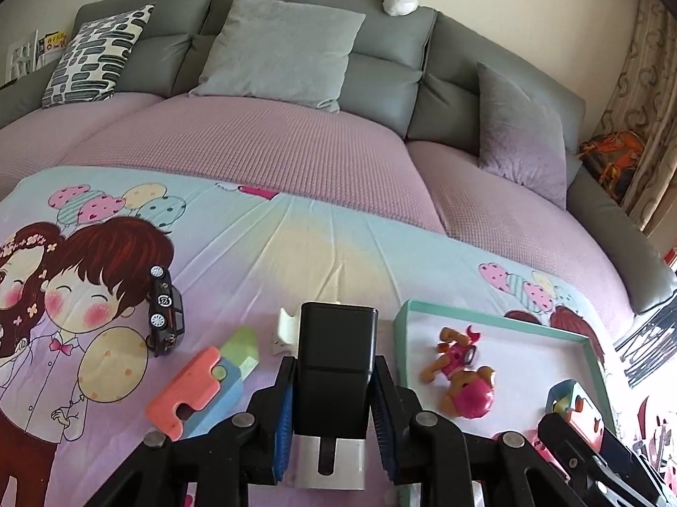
5 centimetres of clearance, enough for the black plug adapter? (yes/no)
yes
Which is the far one, the black toy car or the grey sofa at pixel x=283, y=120?
the grey sofa
Let me check the distance from the grey sofa to the black plug adapter at pixel x=335, y=368. I need it in cm.
approximately 59.7 centimetres
Check which of the black plug adapter and the pink toy dog is farther from the camera.
the pink toy dog
